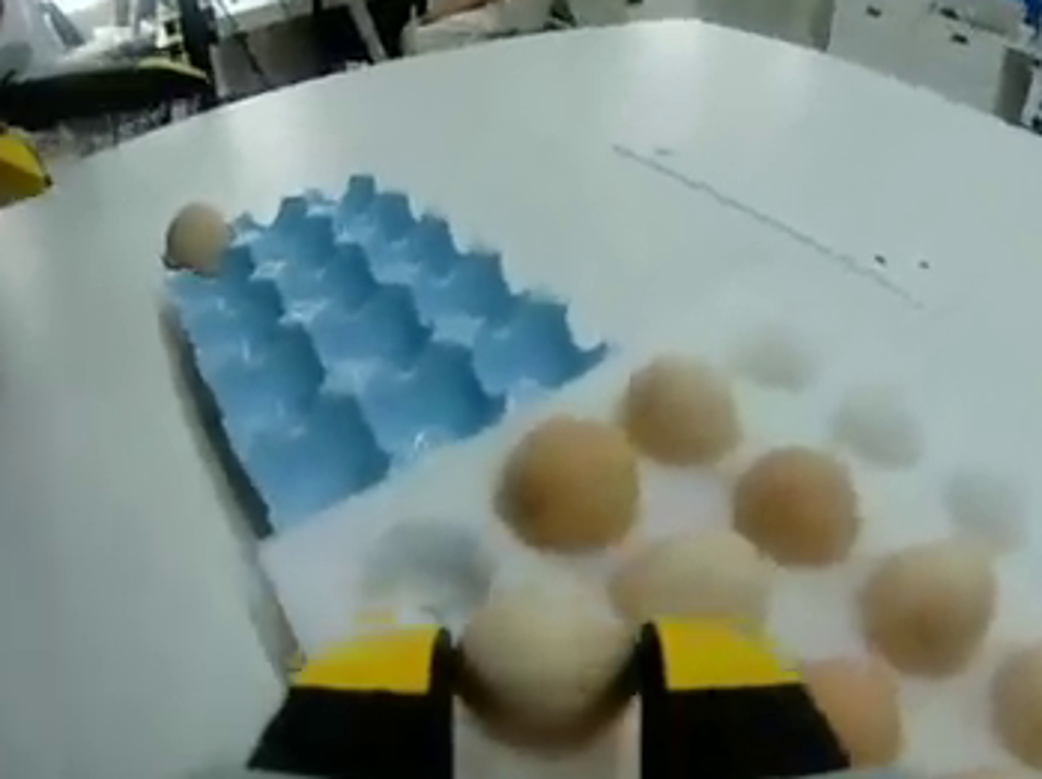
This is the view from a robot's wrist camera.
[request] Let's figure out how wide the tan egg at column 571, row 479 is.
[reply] Roughly 4.0 cm
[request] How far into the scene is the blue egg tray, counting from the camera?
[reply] Roughly 25.8 cm
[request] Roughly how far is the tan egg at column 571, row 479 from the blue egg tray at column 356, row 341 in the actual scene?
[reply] Roughly 13.0 cm
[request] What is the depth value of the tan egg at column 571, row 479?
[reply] Roughly 17.0 cm
